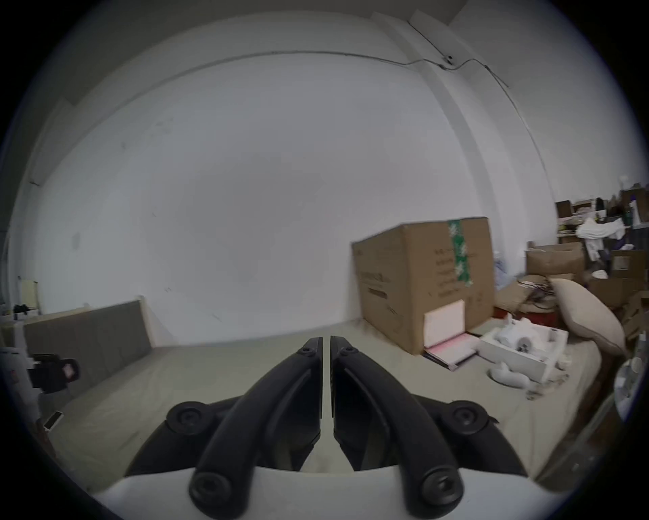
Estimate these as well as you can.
From where the picture was taken, the spot at (432, 350) is about 59 centimeters away.
From where the picture was taken, the spot at (209, 320) is about 104 centimeters away.
From where the picture was taken, the spot at (427, 366) is about 52 centimeters away.
From where the picture was taken, the spot at (161, 227) is about 101 centimeters away.
From where the picture was taken, the spot at (470, 146) is about 148 centimeters away.
From where the picture was taken, the spot at (427, 138) is about 139 centimeters away.
Taking depth into account, the spot at (427, 138) and the spot at (427, 366) are 183 centimeters apart.
A straight line from the spot at (467, 146) to the spot at (209, 320) would be 288 centimeters long.
